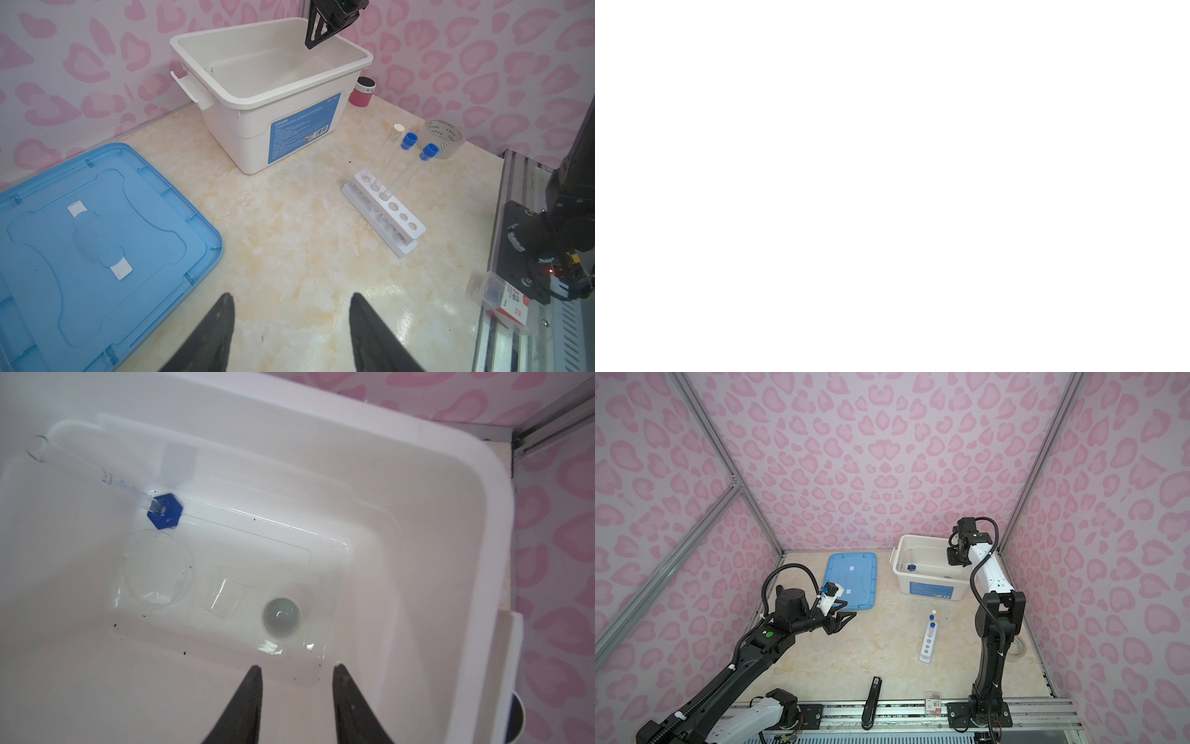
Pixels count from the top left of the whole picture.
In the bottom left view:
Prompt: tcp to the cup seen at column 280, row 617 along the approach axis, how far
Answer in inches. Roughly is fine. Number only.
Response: 6

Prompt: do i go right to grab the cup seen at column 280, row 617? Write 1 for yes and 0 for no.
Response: 0

